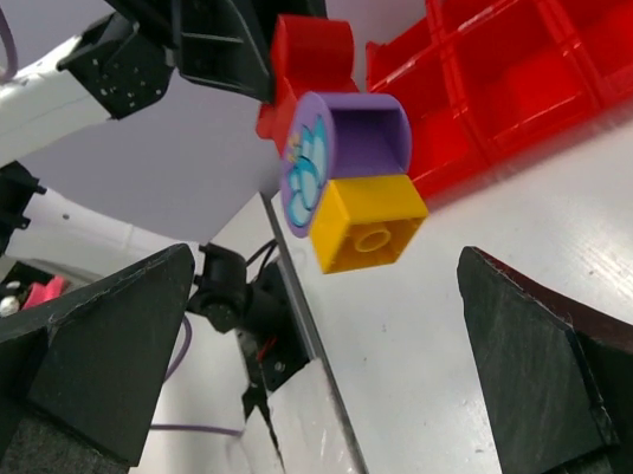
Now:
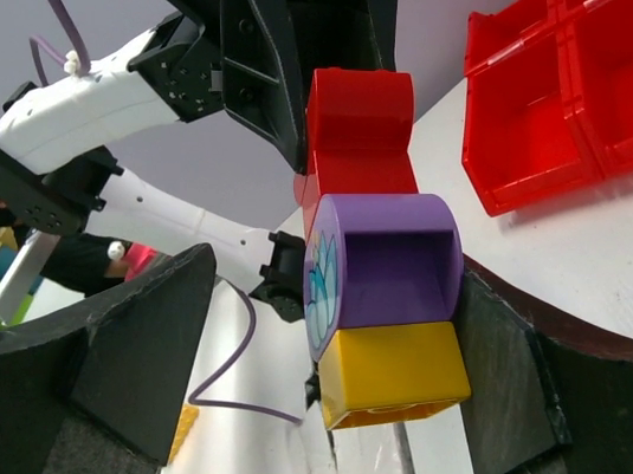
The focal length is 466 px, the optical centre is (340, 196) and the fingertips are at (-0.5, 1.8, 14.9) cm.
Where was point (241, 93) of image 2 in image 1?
[197, 63]
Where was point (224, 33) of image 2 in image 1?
[179, 13]
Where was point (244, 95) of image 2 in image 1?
[199, 64]
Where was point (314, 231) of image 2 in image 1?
[291, 136]
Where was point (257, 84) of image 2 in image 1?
[211, 55]
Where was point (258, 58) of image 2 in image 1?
[212, 30]
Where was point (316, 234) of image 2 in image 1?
[296, 136]
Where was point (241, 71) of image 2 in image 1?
[201, 39]
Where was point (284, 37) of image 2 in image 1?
[244, 4]
